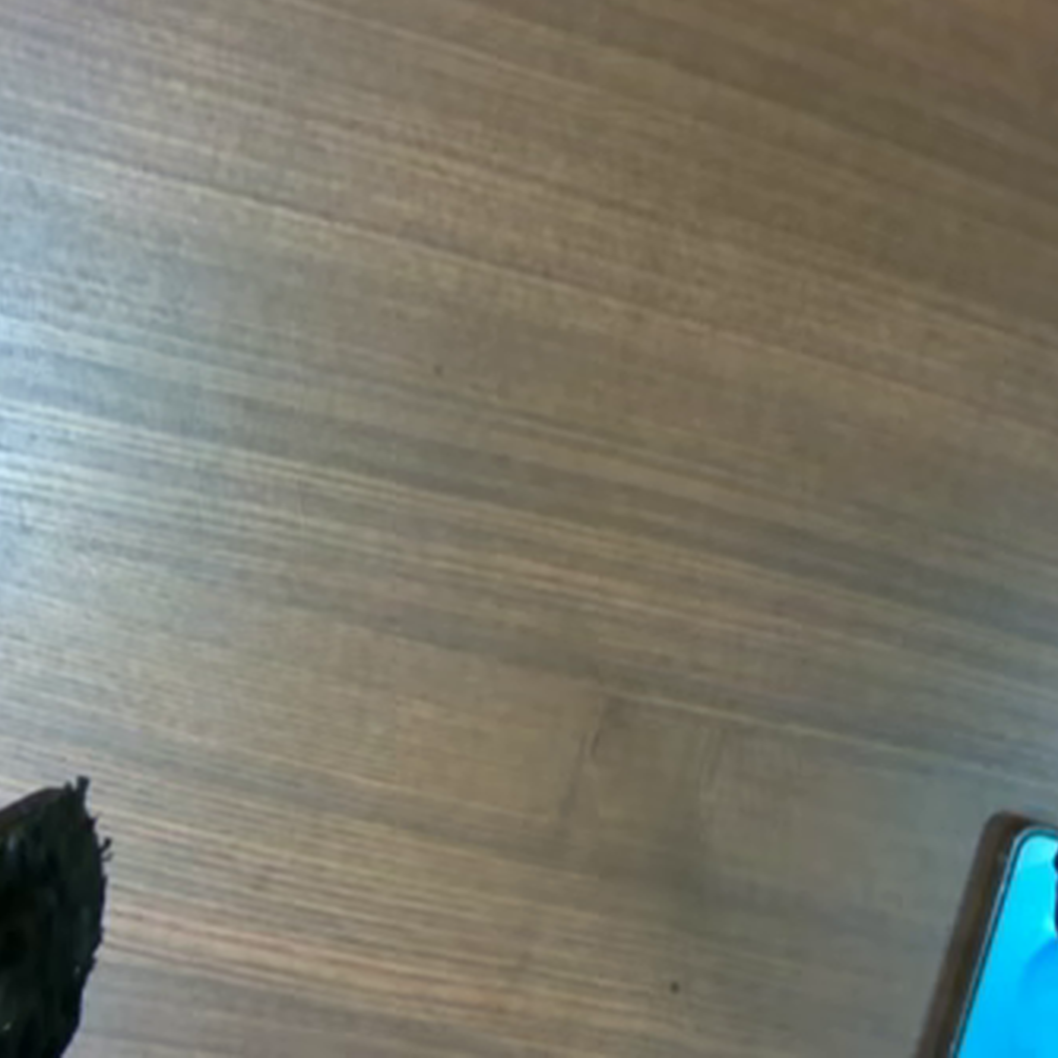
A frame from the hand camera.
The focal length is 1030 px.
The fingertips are 20.1 centimetres off the tabletop.
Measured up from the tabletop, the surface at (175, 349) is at 0.0 centimetres.
